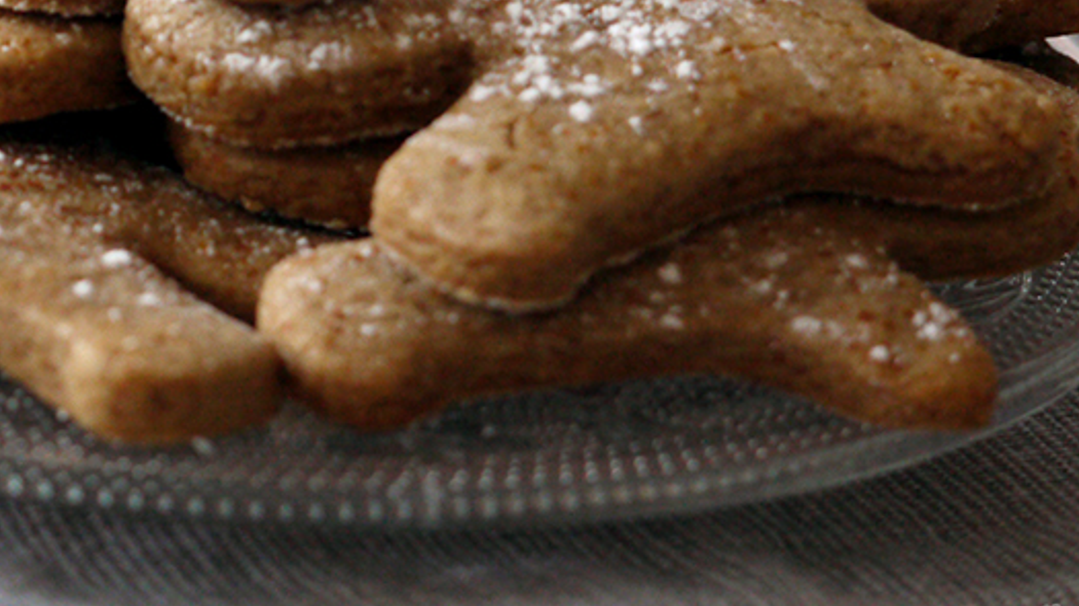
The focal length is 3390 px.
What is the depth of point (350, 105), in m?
0.32
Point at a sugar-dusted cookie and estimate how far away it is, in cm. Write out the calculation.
Pixel: (634, 72)
Edge pixels: (140, 89), (1061, 97)
Size in the image = sqrt((1061 - 140)**2 + (97 - 89)**2) = 921 px
Actual size ~ 8.8 cm
Distance = focal length * actual size / size in the image = 3390 * 8.8 / 921 = 32.4 cm
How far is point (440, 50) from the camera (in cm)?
32.3
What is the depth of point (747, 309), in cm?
31.6
